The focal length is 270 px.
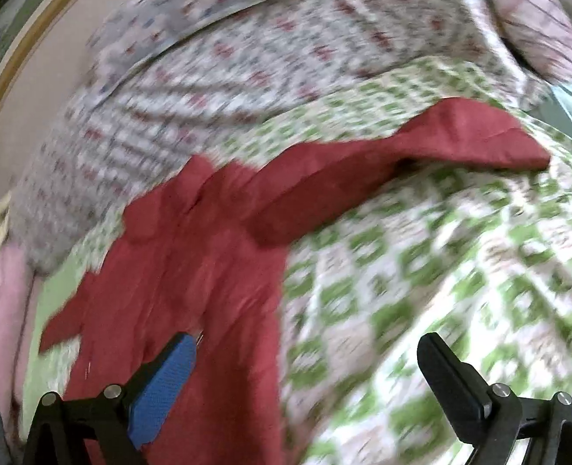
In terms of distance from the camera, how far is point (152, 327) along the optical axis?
0.314 metres

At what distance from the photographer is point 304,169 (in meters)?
0.340

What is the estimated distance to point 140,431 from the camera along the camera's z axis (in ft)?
0.183

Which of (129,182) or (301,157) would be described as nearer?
(301,157)

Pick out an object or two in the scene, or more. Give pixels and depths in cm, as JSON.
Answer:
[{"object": "sheet", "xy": [452, 272], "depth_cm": 17.9}]

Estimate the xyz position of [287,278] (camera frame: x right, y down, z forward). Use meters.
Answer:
(0.001, 0.050, 0.286)

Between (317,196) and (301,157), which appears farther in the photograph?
(301,157)

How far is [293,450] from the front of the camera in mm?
150

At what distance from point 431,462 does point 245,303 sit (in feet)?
0.679

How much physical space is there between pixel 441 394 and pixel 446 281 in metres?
0.126

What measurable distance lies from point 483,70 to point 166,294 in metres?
0.746

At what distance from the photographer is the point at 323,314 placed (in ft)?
0.756

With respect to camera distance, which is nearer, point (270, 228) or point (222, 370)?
point (222, 370)

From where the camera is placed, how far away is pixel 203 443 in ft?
0.532

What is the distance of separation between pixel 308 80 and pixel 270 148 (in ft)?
0.624

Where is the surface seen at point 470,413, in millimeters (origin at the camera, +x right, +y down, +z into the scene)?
(55, 54, 52)

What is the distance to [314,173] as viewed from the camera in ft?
0.934

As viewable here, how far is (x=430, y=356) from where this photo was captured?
0.273 feet
